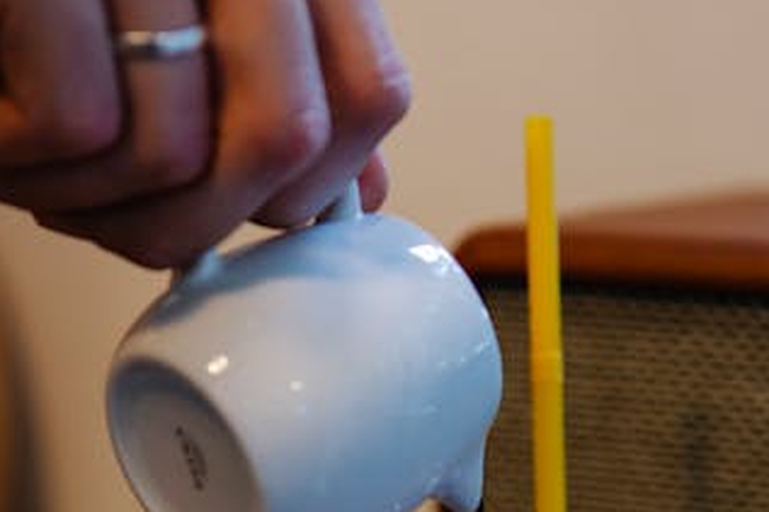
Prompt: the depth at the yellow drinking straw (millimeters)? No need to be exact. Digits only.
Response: 699

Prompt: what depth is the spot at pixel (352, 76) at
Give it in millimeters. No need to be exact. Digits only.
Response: 611

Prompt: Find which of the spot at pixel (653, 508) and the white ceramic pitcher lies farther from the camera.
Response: spot at pixel (653, 508)

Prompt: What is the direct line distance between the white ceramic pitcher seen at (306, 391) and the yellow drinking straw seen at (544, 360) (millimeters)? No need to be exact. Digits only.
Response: 110

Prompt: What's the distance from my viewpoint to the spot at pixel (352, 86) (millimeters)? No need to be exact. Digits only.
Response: 611

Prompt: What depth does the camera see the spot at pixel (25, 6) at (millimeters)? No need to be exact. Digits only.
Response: 576

